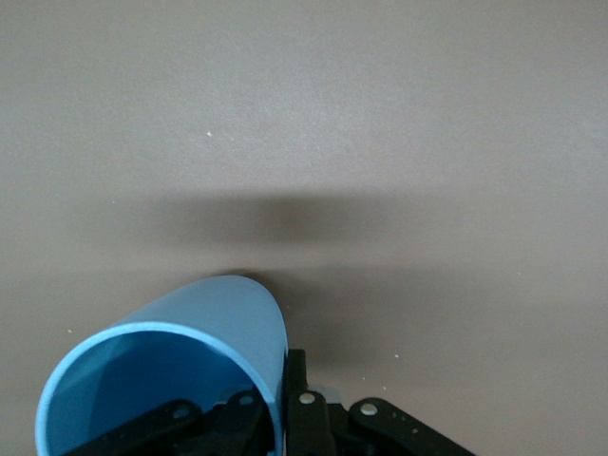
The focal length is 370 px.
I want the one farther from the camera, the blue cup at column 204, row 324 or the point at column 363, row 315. point at column 363, row 315
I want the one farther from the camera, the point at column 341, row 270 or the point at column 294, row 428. point at column 341, row 270
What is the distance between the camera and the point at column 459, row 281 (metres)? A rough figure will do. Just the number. 0.23
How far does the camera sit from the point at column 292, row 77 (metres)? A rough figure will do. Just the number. 0.21
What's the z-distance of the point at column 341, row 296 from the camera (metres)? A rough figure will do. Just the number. 0.23
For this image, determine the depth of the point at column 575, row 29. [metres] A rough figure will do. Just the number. 0.21
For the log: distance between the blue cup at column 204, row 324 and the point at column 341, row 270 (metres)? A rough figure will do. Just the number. 0.12
